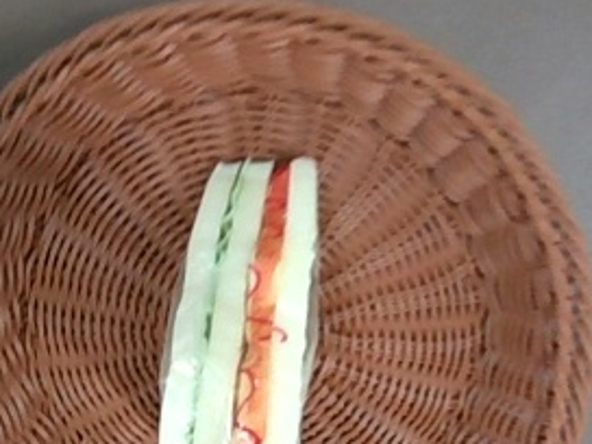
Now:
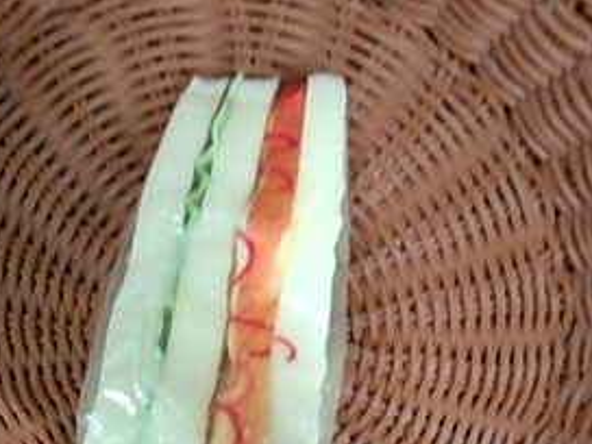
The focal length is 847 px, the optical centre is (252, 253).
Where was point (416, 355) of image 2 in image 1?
[377, 338]
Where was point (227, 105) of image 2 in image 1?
[240, 182]
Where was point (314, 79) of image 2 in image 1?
[295, 162]
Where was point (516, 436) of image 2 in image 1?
[453, 391]
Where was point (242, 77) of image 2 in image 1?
[249, 161]
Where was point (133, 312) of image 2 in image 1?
[188, 317]
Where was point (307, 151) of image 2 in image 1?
[292, 210]
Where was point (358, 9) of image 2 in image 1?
[323, 110]
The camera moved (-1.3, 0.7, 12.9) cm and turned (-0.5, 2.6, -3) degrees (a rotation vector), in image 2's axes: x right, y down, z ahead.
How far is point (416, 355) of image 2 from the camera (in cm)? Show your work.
Match in image 1: (377, 338)
Lens distortion: small
With the camera's turn undone = (377, 338) rotated by (0.5, -2.6, 3) degrees = (334, 335)
Shift in x = 334 - 416 = -82 px
Pixels from centre = 334 - 252 = 82 px
Depth = (focal length * move right - pixels from centre * move ahead) / shift = (847 * (-1.3) - 82 * 12.9) / (-82) = (-1101.1 - 1057.8) / (-82) = -2158.9 / (-82) = 26.3 cm
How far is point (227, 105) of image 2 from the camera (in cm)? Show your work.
Match in image 1: (240, 182)
Lens distortion: small
With the camera's turn undone = (240, 182) rotated by (0.5, -2.6, 3) degrees = (205, 173)
Shift in y = 173 - 105 = 68 px
Pixels from centre = 173 - 253 = -80 px
Depth = (focal length * move down - pixels from centre * move ahead) / shift = (847 * 0.7 - (-80) * 12.9) / 68 = (592.9 - (-1032)) / 68 = 1624.9 / 68 = 23.9 cm
